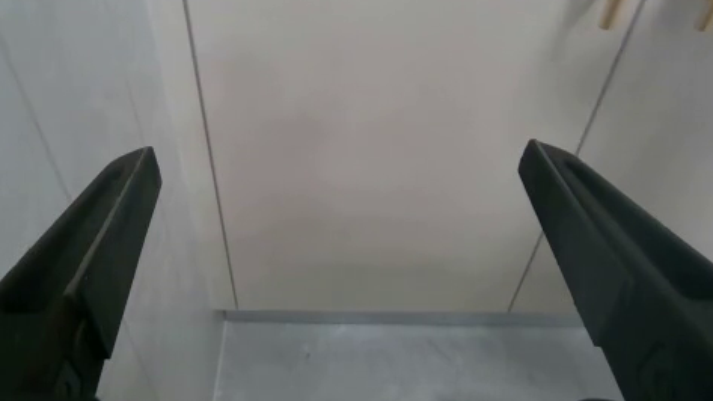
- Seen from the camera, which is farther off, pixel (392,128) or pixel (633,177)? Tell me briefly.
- Pixel (633,177) is farther.
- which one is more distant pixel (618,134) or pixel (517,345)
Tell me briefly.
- It's pixel (517,345).
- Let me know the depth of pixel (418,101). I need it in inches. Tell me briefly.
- It's roughly 19.4 in from the lens.
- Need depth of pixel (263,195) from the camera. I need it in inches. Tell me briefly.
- About 22.0 in.
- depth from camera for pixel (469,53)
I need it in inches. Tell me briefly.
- I'd say 18.2 in.
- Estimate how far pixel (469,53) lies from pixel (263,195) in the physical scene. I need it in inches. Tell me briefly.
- 10.5 in or so.
